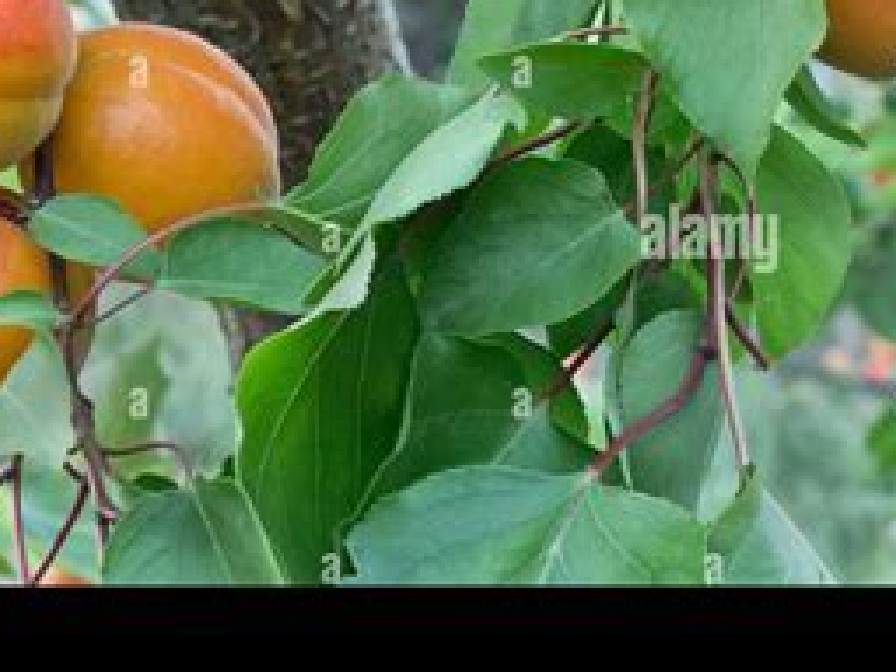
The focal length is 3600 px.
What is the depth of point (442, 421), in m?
0.629
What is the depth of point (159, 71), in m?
0.659
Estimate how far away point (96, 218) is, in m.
0.625
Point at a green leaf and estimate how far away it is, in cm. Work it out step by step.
Pixel: (526, 533)
Endpoints: (355, 530), (705, 537)
Size in the image = sqrt((705 - 355)**2 + (537 - 530)**2) = 350 px
Physical size ~ 5.8 cm
Distance from the camera = focal length * physical size / size in the image = 3600 * 5.8 / 350 = 59.7 cm
